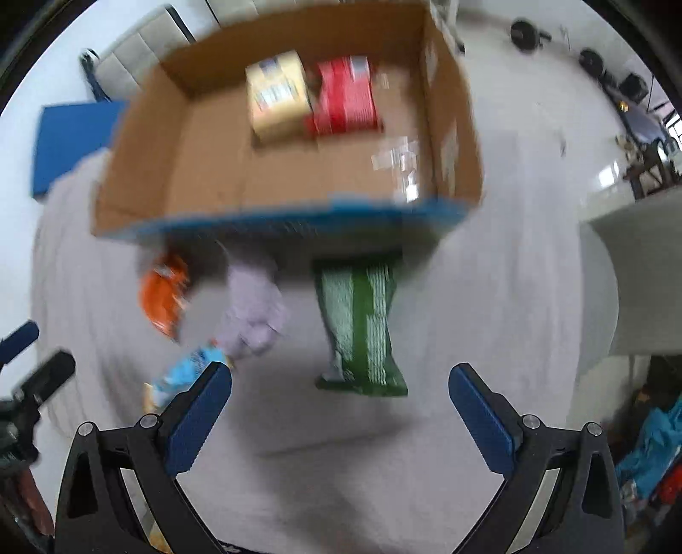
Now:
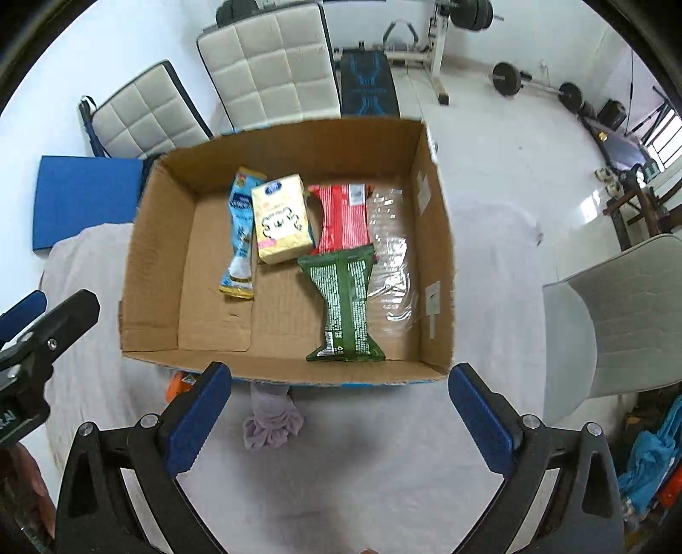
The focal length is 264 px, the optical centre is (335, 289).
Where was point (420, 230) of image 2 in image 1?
[430, 99]
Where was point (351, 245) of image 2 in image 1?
[354, 114]
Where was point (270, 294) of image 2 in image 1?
[266, 170]
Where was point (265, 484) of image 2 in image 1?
[243, 407]
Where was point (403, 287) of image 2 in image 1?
[414, 155]
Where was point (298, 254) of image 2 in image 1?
[297, 125]
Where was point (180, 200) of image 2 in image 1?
[174, 98]
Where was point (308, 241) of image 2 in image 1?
[305, 106]
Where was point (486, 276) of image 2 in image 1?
[508, 163]
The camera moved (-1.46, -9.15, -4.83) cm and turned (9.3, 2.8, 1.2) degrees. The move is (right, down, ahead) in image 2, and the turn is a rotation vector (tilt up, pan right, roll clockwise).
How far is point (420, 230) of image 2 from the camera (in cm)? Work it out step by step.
In image 1: (430, 99)
Lens distortion: too large to triangulate
Depth ≈ 29.6 cm
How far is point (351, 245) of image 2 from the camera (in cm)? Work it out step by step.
In image 1: (354, 114)
Lens distortion: too large to triangulate
Depth ≈ 29.4 cm
